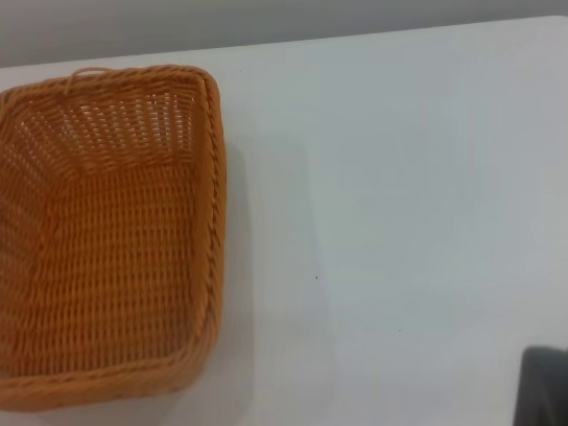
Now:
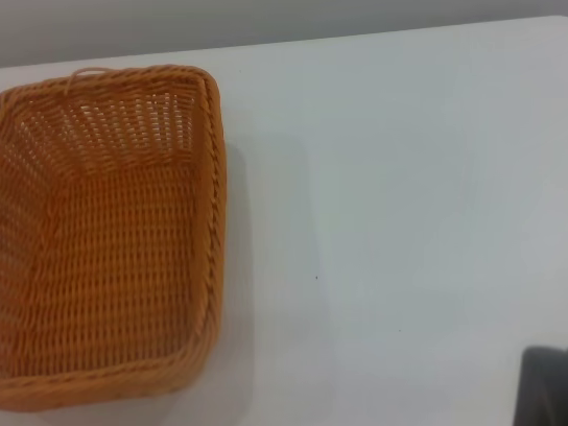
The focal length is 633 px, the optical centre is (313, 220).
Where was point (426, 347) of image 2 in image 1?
[426, 347]
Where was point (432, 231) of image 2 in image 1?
[432, 231]
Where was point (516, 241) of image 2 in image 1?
[516, 241]
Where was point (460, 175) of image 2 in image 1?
[460, 176]
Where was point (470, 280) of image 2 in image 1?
[470, 280]
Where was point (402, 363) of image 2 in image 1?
[402, 364]
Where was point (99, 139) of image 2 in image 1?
[99, 139]
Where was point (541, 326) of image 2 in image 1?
[540, 326]
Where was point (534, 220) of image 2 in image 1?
[533, 221]
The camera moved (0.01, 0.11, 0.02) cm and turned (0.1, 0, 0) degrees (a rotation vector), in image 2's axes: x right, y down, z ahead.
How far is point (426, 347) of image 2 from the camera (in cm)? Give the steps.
Same point in image 1: (426, 347)
Lens distortion: small
Without the rotation = (426, 347) rotated by (-0.1, 0, 0) degrees = (426, 348)
Parallax in y = 348 - 347 = 1 px, too small to triangulate
Depth ≈ 39.2 cm
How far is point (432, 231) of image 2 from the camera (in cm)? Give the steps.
Same point in image 1: (432, 231)
Lens distortion: small
Without the rotation = (432, 231) rotated by (-0.1, 0, 0) degrees = (432, 232)
Parallax in y = 232 - 231 = 1 px, too small to triangulate
Depth ≈ 44.8 cm
